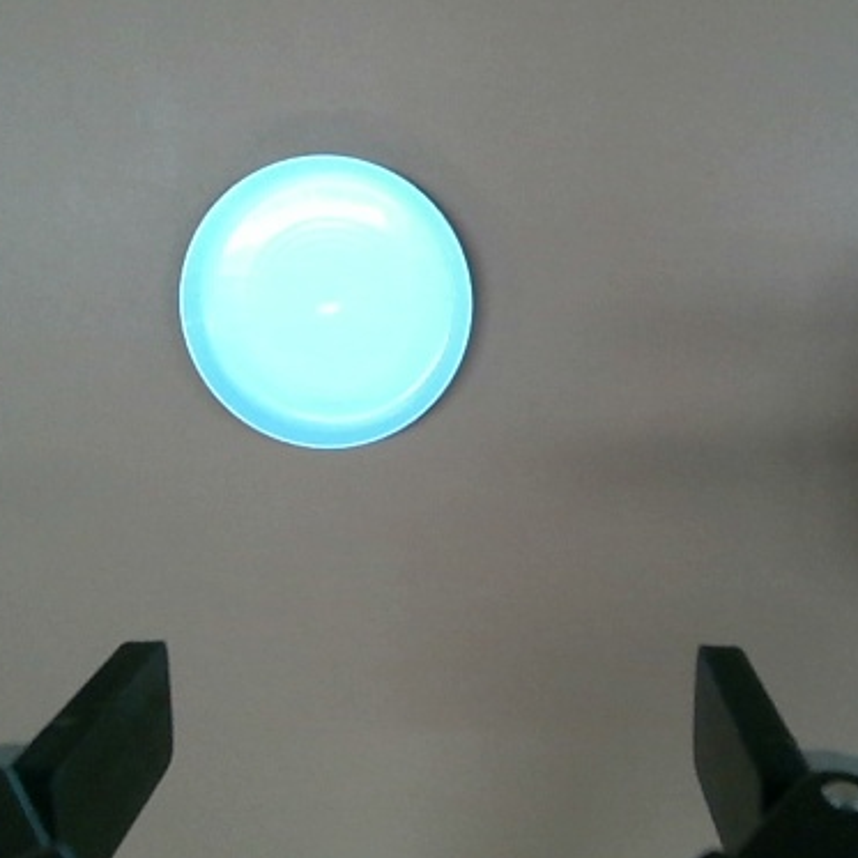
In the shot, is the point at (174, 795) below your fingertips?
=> Yes.
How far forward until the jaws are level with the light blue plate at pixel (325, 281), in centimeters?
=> 42.1 centimeters more.
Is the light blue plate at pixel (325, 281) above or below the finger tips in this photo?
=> In the photo, the light blue plate at pixel (325, 281) is above the finger tips.
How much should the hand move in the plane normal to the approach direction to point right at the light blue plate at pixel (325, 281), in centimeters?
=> It's 9.6 centimeters left and 7.6 centimeters up in the gripper's frame.
